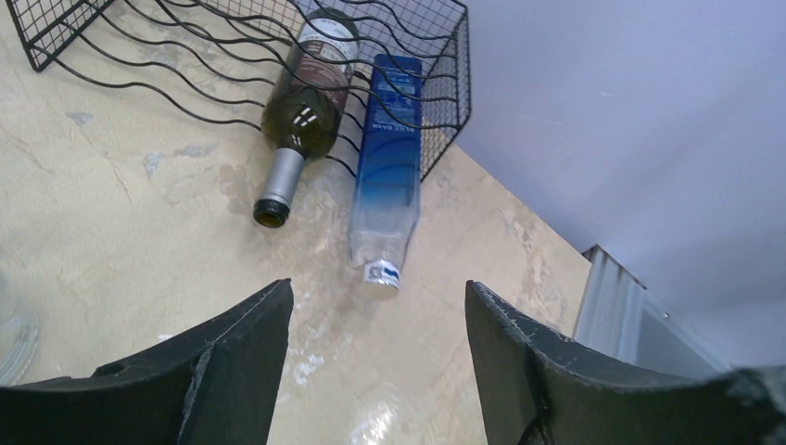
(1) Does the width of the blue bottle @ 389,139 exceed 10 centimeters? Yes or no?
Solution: No.
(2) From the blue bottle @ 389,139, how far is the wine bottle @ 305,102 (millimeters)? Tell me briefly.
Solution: Measured point to point, the blue bottle @ 389,139 and the wine bottle @ 305,102 are 88 millimeters apart.
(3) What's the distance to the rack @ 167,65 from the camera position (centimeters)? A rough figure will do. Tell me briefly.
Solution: From the lens, the rack @ 167,65 is about 40 centimeters away.
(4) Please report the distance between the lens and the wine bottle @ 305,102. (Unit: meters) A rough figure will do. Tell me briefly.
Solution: The depth of the wine bottle @ 305,102 is 0.37 meters.
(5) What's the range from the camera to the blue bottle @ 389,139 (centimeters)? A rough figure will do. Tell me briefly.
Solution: Relative to the camera, the blue bottle @ 389,139 sits at a depth of 40 centimeters.
